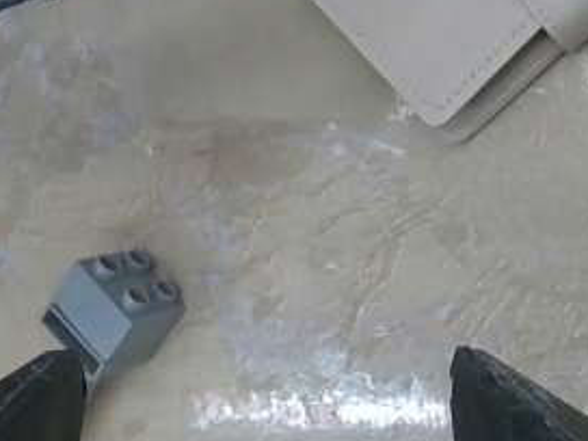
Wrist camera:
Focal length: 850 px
- depth to the spot at (550, 372): 246 mm.
- depth to the spot at (407, 416): 269 mm.
- depth to the spot at (560, 197): 241 mm.
- depth to the spot at (169, 375): 314 mm.
- depth to the spot at (290, 24): 276 mm.
- depth to the spot at (331, 396): 281 mm.
